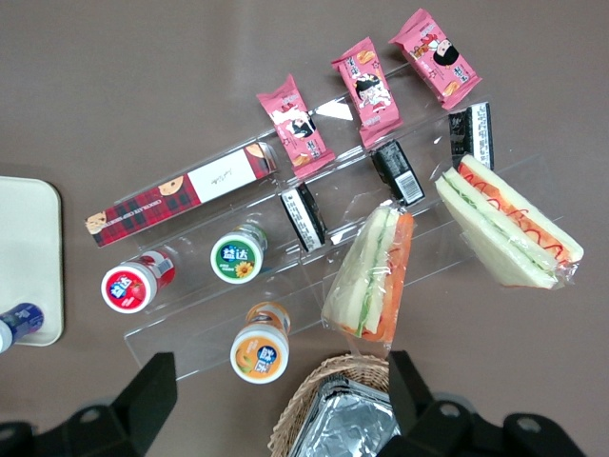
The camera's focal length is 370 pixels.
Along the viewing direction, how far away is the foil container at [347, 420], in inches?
21.0
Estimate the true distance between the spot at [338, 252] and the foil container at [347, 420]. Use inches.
9.7
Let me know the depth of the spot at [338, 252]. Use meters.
0.558
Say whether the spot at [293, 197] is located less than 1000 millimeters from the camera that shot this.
yes
